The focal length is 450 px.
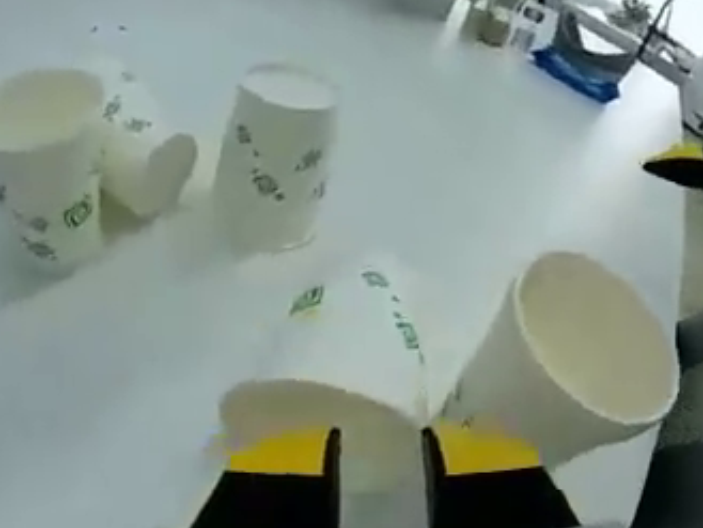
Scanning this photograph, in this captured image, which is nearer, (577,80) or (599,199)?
(599,199)

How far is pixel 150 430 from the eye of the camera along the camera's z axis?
0.166 m

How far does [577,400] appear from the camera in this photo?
113 mm

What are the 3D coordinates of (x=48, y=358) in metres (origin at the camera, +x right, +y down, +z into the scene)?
(-0.138, 0.046, 0.170)

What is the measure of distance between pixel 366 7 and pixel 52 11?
0.520m

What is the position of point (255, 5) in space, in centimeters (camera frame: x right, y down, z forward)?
(-14.4, -36.7, 56.5)

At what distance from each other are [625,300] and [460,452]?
0.106m

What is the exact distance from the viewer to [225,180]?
0.234 m

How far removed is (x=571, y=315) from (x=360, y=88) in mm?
352

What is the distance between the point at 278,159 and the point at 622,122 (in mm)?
712

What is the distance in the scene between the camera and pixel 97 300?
0.199 meters

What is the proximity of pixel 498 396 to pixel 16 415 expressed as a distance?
0.192m

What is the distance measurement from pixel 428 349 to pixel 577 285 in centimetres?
9.4

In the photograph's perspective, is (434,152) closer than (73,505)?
No

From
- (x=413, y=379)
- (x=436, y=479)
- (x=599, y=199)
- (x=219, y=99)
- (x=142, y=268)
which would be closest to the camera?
(x=436, y=479)

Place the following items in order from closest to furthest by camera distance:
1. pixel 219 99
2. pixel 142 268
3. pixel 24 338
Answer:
pixel 24 338, pixel 142 268, pixel 219 99

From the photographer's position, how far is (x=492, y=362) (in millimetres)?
141

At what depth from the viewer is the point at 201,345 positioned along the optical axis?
0.664 feet

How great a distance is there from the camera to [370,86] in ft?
1.486

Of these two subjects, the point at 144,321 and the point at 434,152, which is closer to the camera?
the point at 144,321

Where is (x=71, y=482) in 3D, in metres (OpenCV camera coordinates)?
(-0.111, 0.089, 0.139)

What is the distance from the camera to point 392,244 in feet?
0.943

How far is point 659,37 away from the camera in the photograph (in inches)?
92.83
